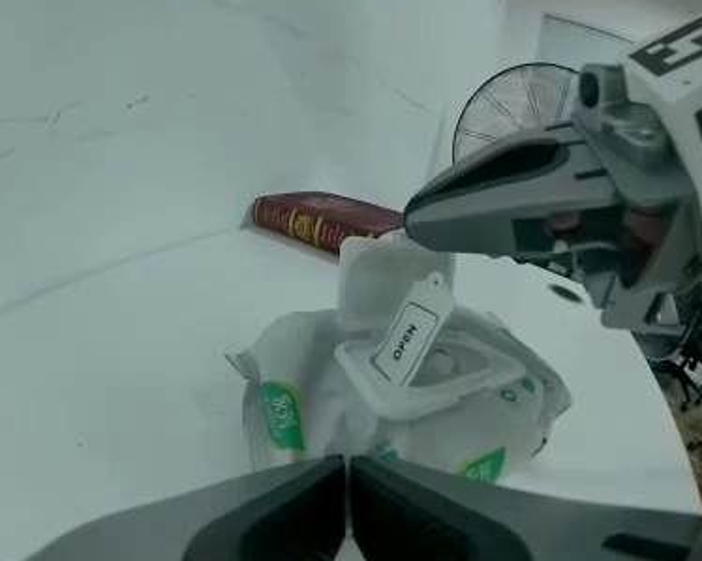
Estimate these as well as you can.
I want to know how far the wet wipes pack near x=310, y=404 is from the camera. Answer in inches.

4.8 inches or so.

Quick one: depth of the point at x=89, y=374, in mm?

Estimated at 149 millimetres.

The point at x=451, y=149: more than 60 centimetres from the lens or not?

yes

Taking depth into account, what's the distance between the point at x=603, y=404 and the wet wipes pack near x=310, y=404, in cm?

approx 26.8 centimetres

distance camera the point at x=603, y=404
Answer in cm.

19.5 centimetres, roughly.

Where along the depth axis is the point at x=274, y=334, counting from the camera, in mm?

Estimated at 144 millimetres.

